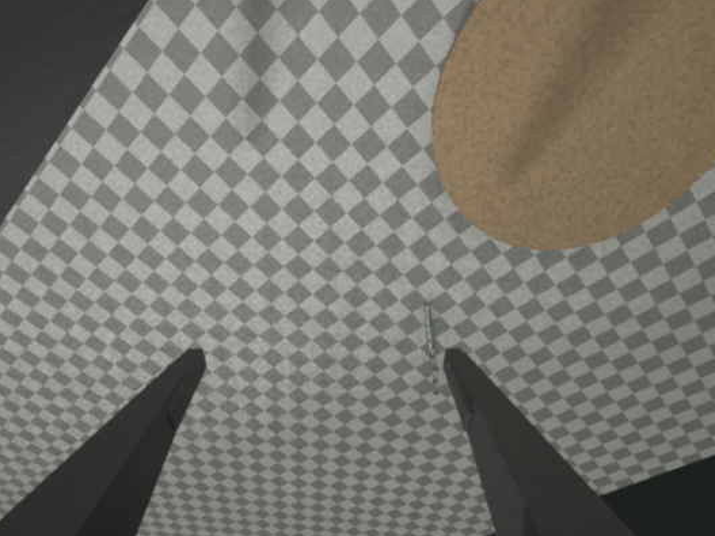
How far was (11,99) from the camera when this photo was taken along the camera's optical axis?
5.40 inches

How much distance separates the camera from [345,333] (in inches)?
7.23

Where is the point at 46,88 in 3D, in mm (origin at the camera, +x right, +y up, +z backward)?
(-111, 64, -136)

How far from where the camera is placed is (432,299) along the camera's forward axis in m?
0.175

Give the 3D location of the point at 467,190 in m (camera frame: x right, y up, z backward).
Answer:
(0.041, 0.028, -0.148)

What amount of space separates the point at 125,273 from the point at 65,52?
0.086 metres

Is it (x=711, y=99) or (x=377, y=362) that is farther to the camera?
(x=377, y=362)

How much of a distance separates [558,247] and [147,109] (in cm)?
16.4

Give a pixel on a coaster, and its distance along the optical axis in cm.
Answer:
[594, 95], 13.4 cm

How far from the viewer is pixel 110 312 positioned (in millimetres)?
179

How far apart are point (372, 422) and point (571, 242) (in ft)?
0.441

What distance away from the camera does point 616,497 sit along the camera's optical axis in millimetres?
240

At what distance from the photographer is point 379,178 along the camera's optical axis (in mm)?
150

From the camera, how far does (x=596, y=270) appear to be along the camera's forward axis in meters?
0.168

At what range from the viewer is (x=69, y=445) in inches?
8.89

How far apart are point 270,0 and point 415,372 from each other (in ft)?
0.538

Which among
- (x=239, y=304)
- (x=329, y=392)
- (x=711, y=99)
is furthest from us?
(x=329, y=392)
